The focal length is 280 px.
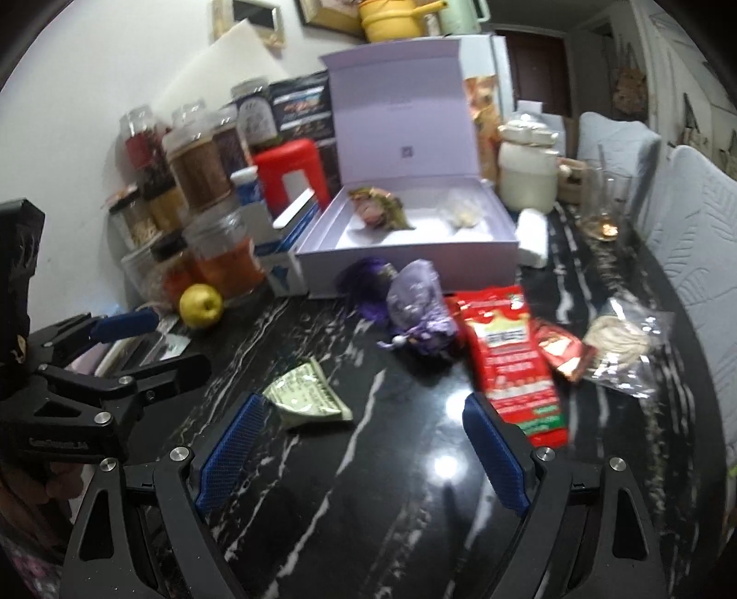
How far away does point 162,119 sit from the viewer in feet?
0.945

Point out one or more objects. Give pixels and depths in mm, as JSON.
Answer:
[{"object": "small red packet", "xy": [564, 350], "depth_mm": 178}]

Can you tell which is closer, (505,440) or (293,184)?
(505,440)

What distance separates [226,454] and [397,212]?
1.200 ft

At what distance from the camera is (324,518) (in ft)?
0.471

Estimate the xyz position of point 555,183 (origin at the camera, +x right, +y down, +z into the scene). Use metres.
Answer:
(0.294, -0.200, 0.326)

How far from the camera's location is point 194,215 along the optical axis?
27.1cm

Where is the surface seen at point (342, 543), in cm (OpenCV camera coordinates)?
(-1.2, 13.7, 12.9)

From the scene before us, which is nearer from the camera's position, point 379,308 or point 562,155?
point 379,308

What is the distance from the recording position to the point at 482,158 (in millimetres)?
370

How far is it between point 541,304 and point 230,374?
1.024 feet

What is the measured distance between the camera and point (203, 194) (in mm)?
258

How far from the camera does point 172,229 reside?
345 mm

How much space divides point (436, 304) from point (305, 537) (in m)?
0.185

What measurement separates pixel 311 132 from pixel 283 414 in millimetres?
428

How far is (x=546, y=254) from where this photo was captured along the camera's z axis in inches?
10.79

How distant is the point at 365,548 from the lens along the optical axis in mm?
125

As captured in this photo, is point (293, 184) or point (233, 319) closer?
point (233, 319)
